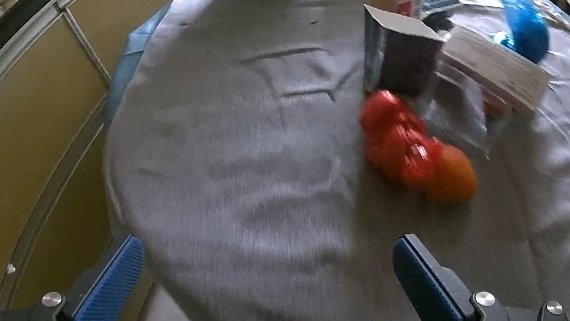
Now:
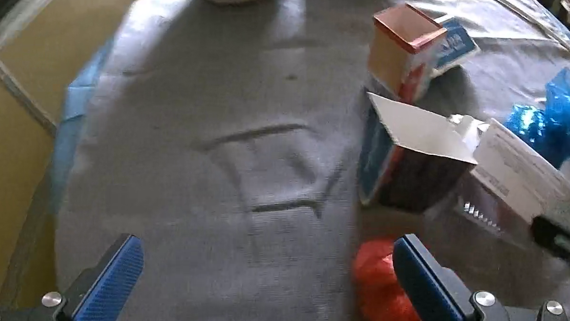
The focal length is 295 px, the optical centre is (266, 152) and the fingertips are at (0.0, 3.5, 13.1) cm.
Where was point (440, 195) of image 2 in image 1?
[424, 77]
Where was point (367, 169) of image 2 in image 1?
[368, 64]
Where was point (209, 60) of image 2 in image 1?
[249, 14]
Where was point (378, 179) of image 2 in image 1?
[376, 67]
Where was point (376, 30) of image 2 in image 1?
out of view
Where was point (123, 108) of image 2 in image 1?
[177, 44]
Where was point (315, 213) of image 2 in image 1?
[331, 97]
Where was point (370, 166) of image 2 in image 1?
[370, 59]
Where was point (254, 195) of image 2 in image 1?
[283, 87]
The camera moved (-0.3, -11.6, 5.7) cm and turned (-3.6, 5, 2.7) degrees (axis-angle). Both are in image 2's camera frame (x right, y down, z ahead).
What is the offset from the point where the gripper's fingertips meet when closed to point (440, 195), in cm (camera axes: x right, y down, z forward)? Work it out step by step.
In image 1: (424, 77)
Lens distortion: too large to triangulate
Depth by eye ≈ 17.5 cm
Right of the camera ≈ 11.9 cm
Down from the camera ≈ 2.9 cm
Offset = (right, down, depth) − fingertips = (11.9, 2.9, 17.5) − (0.0, 3.5, 13.1) = (11.9, -0.6, 4.4) cm
Would the fingertips close on that exact spot? no
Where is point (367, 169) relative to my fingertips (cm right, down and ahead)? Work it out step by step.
In image 1: (368, 64)
Lens distortion: too large to triangulate
Depth by eye ≈ 20.4 cm
Right of the camera ≈ 7.3 cm
Down from the camera ≈ 1.3 cm
Offset = (right, down, depth) − fingertips = (7.3, 1.3, 20.4) − (0.0, 3.5, 13.1) = (7.3, -2.2, 7.3) cm
Would the fingertips close on that exact spot? no
